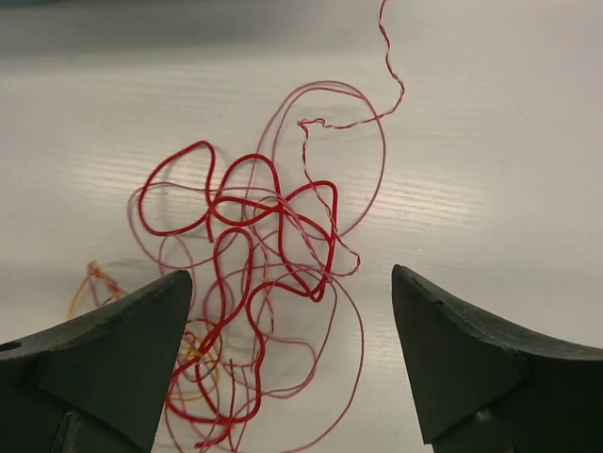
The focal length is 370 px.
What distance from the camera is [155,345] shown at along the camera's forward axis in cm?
11.2

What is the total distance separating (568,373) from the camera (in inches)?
1.94

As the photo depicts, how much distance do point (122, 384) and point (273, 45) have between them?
0.731ft

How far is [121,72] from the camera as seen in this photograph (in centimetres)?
24.3

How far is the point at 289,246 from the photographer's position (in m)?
0.246

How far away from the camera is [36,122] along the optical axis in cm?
24.2

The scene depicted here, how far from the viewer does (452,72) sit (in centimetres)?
24.8

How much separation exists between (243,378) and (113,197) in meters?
0.147

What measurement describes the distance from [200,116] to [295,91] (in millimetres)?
65

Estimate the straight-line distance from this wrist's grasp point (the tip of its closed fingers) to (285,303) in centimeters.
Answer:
10.2

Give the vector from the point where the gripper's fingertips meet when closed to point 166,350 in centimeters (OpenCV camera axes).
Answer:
(-3.9, 2.0, -2.9)

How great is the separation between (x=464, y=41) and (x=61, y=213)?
291mm

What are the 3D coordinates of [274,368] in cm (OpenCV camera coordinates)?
(-1.9, 9.2, 24.7)

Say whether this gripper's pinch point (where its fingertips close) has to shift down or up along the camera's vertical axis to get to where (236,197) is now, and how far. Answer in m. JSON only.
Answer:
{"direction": "up", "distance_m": 0.040}

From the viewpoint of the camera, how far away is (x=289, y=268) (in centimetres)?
24.6

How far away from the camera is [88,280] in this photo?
24.4 cm

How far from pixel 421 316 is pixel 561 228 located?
0.652 feet

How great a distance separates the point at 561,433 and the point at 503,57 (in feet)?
0.854

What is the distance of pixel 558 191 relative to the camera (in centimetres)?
25.0

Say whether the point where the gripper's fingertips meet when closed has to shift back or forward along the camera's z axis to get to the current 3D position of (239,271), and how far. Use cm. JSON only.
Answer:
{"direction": "forward", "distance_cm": 9.7}

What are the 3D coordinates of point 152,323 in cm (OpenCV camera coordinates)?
(-4.5, 2.8, 10.9)

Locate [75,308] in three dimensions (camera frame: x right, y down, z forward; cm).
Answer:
(-15.0, 5.2, 24.4)
